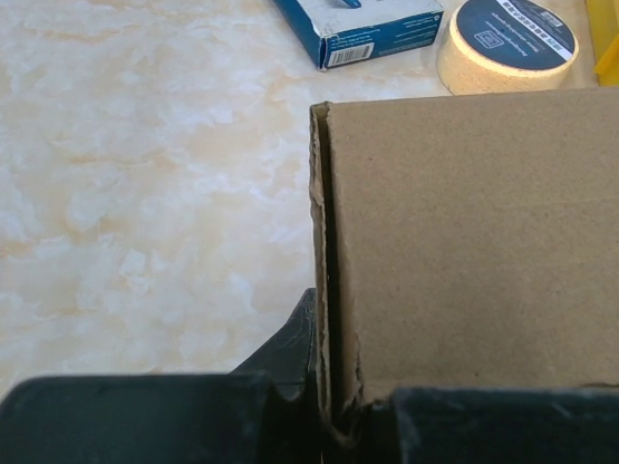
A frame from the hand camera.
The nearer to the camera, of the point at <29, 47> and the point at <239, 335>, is the point at <239, 335>.
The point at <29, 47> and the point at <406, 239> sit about sixteen inches from each other.
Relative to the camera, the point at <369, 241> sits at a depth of three inches.
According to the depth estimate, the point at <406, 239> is three inches from the camera.
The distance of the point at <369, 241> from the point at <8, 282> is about ten inches.
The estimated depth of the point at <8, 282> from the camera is ten inches.
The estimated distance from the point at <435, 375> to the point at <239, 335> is eight inches.
